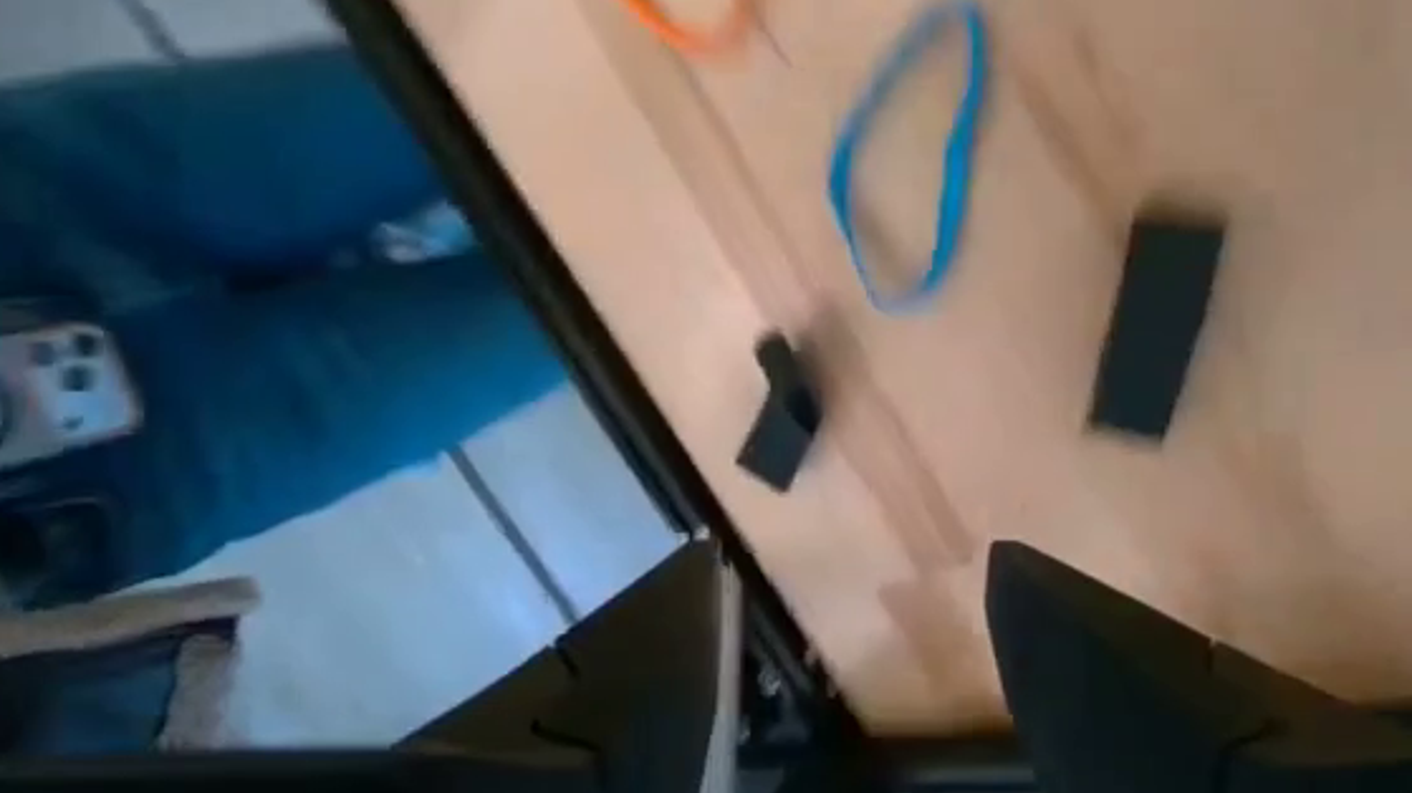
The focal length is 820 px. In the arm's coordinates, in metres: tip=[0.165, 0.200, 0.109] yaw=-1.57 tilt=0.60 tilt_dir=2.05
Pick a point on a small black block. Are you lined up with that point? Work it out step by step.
Small black block: pixel (1153, 327)
Going straight down, the gripper lands at: (1099, 263)
Offset right in the image ~ 0.016 m
Offset up in the image ~ -0.011 m
Image right, in the arm's axes = (cos(yaw), sin(yaw)) = (cos(-1.57), sin(-1.57)) = (0.001, -1.000)
Image up, in the arm's axes = (-sin(yaw), cos(yaw)) = (1.000, 0.001)
Move = offset right * image right + offset up * image up = 0.016 * (0.001, -1.000) + (-0.011) * (1.000, 0.001) = (-0.011, -0.016) m
Goal = tip + move = (0.165, 0.200) + (-0.011, -0.016) = (0.154, 0.184) m
Distance to move = sqrt((-0.011)**2 + (-0.016)**2) = 0.019 m
Lined up (within 0.02 m)? 0.019 < 0.02, so yes
